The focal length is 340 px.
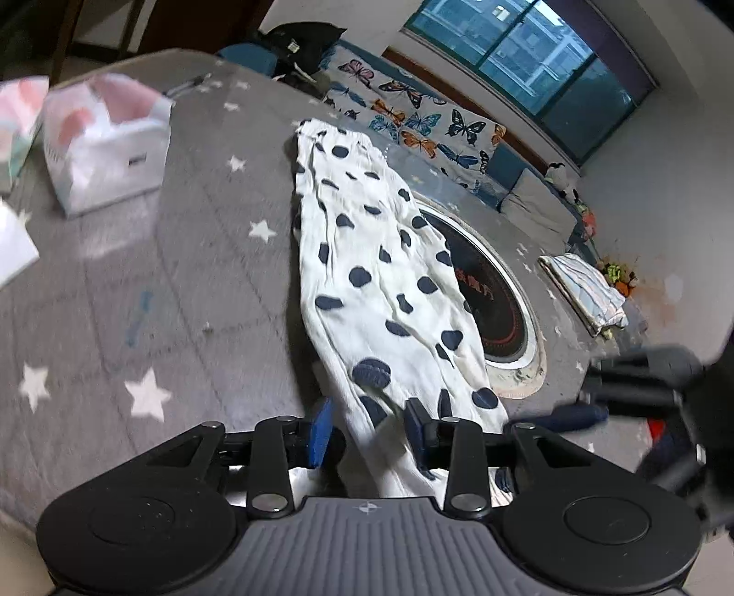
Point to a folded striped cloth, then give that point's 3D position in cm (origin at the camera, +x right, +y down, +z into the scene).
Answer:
(583,289), at (45.3, -6.7, 62.2)

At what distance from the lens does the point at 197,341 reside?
6.96 inches

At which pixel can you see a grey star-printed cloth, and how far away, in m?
[184,275], 0.194 m

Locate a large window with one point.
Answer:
(528, 60)

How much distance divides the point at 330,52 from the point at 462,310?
75.72 inches

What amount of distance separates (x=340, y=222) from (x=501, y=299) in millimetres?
257

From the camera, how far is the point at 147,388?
5.72 inches

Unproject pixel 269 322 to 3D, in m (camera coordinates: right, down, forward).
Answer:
(-0.064, 0.001, 0.213)

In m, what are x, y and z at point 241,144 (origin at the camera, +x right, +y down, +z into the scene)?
(-0.141, -0.194, 0.319)

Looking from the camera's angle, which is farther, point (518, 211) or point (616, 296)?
point (518, 211)

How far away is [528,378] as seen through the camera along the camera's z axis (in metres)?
0.351

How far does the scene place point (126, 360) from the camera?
5.73 inches

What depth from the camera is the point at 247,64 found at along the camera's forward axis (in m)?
1.018

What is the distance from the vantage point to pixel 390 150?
55.8 cm

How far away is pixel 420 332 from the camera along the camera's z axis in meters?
0.250

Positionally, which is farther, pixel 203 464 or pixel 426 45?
pixel 426 45

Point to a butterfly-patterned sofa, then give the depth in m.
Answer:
(413, 119), 1.702 m

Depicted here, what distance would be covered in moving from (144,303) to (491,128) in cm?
215.7

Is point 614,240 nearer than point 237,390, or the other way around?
point 237,390

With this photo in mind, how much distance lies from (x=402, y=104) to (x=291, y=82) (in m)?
0.695

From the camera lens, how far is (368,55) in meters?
1.519

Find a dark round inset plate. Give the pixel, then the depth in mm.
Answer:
(500, 312), 414 mm
